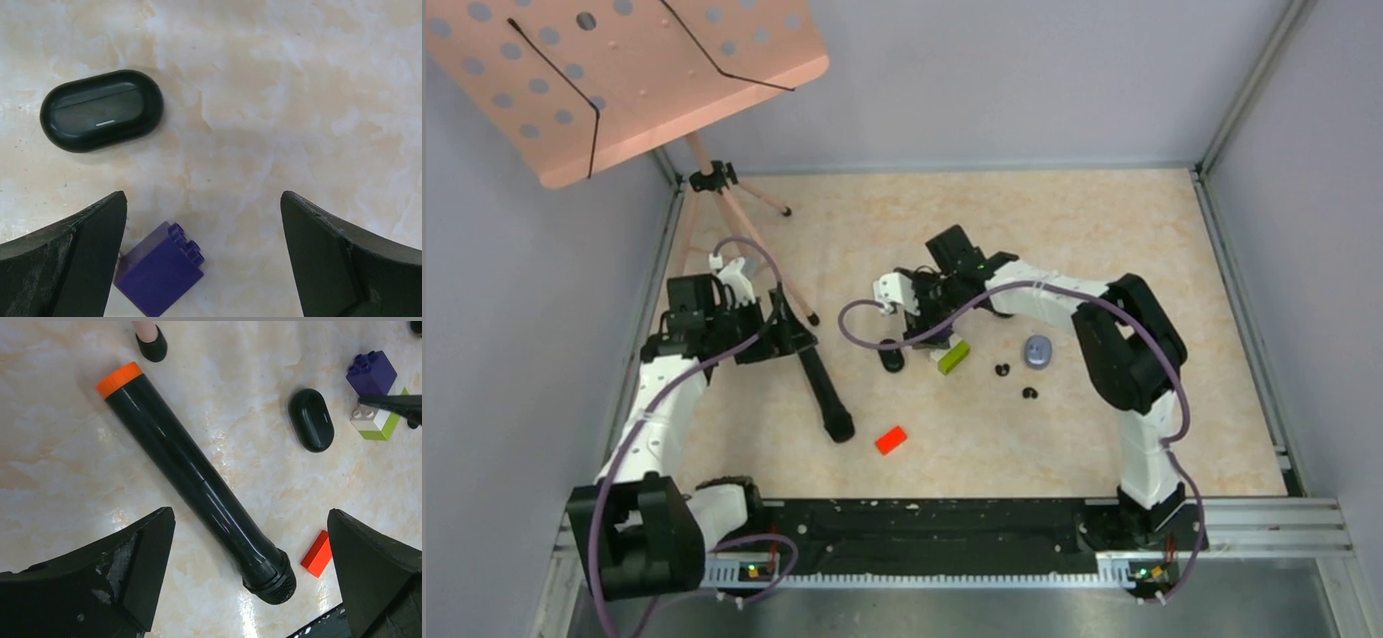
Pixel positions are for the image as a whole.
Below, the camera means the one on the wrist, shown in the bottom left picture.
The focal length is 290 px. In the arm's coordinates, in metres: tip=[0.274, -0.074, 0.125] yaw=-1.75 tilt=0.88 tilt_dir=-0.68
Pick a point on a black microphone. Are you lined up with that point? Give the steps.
Black microphone: at (195, 483)
Where the gripper would land if it went straight down: (197, 494)
Gap right in the picture ≈ -0.001 m
Gap up in the picture ≈ 0.009 m
Picture right, in the arm's axes = (cos(yaw), sin(yaw)) = (cos(-1.75), sin(-1.75)) = (-0.178, -0.984)
Picture up, in the arm's axes = (-sin(yaw), cos(yaw)) = (0.984, -0.178)
Move = gap right × picture right + gap up × picture up = -0.001 × (-0.178, -0.984) + 0.009 × (0.984, -0.178) = (0.009, -0.001) m
New position = tip + move = (0.274, -0.074) + (0.009, -0.001) = (0.283, -0.075) m
Length of the move = √(0.009² + (-0.001)²) = 0.009 m
Lined up (within 0.02 m)? 0.009 < 0.02, so yes
